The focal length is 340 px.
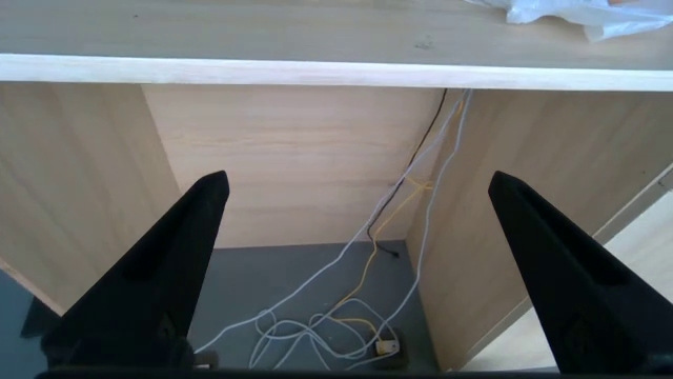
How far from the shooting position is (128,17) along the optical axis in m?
0.259

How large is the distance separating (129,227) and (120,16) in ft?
1.832

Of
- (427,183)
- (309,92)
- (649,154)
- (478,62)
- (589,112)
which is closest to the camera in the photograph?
(478,62)

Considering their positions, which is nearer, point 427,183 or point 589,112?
point 589,112

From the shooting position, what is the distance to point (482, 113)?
816 millimetres

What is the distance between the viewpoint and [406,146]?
1.006 metres

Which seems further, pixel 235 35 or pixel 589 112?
pixel 589 112

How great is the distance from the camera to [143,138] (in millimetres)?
790

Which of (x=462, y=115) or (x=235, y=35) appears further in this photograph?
(x=462, y=115)

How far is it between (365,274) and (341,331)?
0.213 meters

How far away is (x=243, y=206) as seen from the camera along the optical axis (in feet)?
3.648

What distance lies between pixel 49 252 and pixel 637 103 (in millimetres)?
810

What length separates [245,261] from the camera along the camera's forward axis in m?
1.256

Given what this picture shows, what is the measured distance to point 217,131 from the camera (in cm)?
89.2

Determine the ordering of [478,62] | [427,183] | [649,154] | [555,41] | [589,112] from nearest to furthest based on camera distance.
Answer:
[478,62] → [555,41] → [649,154] → [589,112] → [427,183]

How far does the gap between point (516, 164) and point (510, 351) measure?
46.1cm

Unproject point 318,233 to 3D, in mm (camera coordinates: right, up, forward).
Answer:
(-76, -128, 1260)

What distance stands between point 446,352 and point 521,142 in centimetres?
65.7

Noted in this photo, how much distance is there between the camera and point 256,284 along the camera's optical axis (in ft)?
3.957

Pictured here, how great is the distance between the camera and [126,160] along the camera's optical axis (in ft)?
2.320

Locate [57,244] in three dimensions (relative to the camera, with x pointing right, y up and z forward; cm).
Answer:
(-39.7, -6.6, 49.8)

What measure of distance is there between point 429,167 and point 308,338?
64.0 centimetres

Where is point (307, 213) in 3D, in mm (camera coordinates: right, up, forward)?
(-105, -53, 1171)
